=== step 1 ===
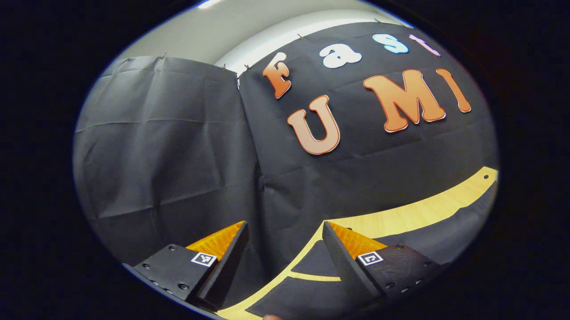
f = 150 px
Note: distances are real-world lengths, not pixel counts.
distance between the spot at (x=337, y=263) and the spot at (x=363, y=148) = 593 mm.
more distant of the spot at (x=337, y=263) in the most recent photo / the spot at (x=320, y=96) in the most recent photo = The spot at (x=320, y=96) in the most recent photo.
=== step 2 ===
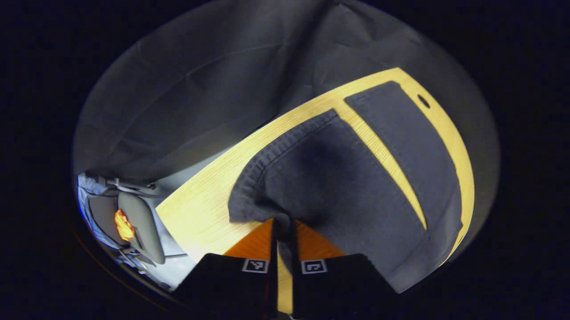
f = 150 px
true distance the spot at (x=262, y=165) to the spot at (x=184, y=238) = 177 mm.
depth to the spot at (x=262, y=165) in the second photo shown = 162 mm.
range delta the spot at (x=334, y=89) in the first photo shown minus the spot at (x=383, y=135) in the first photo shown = 91 mm.
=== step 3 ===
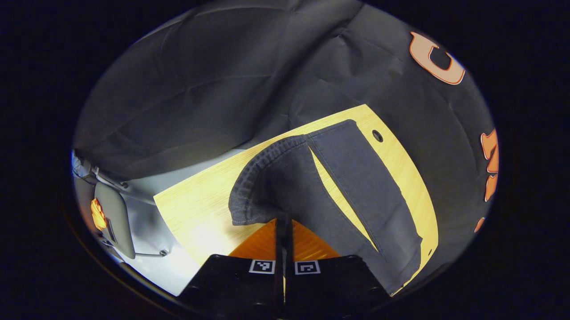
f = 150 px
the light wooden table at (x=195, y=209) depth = 191 mm.
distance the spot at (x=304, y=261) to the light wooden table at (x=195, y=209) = 203 mm.
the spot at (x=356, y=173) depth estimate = 304 mm.
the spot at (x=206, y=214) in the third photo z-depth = 192 mm.
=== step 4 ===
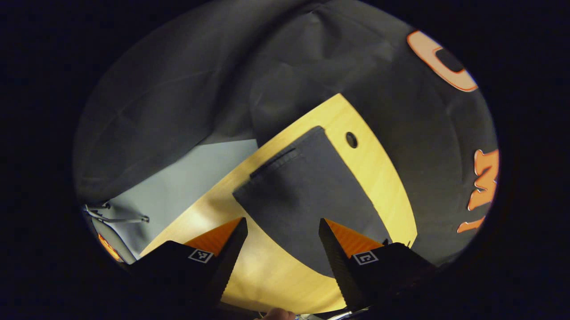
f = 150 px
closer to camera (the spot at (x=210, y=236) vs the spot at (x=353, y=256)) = The spot at (x=353, y=256).
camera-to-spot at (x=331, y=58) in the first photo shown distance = 549 mm.
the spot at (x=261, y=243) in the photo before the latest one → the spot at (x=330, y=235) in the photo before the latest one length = 182 mm.
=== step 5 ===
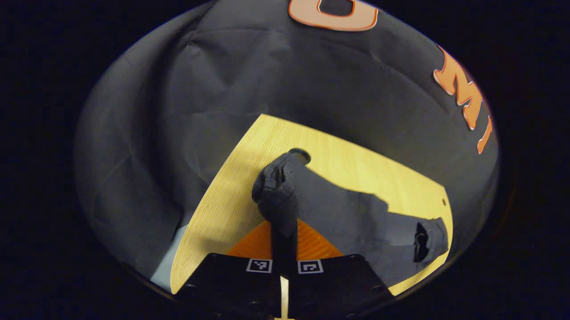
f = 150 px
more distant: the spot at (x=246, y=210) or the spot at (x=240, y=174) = The spot at (x=240, y=174).
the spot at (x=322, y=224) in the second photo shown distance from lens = 143 mm.
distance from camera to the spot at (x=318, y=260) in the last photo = 66 mm.
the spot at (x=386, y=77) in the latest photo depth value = 244 mm.
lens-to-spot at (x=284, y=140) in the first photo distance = 840 mm.
